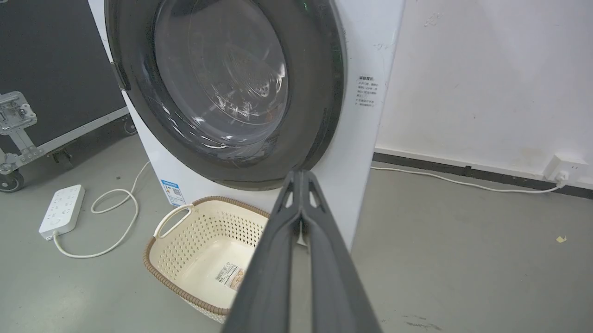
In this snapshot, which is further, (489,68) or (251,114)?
(489,68)

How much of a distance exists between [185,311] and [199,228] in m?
0.203

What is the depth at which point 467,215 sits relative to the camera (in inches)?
29.78

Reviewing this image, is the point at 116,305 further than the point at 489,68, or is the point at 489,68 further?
the point at 489,68

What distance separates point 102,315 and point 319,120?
68.7cm

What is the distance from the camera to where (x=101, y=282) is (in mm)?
588

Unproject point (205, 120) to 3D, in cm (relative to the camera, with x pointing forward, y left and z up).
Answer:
(54.1, 21.5, 10.5)

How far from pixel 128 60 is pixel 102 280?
577 millimetres

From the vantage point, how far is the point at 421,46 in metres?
0.739

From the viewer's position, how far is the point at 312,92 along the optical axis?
0.357 metres

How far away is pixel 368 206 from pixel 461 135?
448mm

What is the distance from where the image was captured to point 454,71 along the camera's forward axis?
740 mm

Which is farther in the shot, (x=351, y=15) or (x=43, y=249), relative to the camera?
(x=43, y=249)

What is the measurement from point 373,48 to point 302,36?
103mm

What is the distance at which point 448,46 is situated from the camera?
711 mm

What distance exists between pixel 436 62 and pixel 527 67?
0.878ft

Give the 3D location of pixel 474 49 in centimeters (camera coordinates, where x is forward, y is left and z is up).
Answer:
(69.1, -56.6, 36.4)

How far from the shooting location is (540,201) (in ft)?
2.599

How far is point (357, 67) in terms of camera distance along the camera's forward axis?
341mm

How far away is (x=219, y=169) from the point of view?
0.527 meters

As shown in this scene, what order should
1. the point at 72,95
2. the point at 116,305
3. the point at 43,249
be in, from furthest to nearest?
the point at 72,95, the point at 43,249, the point at 116,305

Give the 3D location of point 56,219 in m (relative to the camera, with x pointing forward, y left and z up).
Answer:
(0.734, 0.812, -0.189)

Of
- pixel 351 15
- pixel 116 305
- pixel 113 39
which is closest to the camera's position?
pixel 351 15
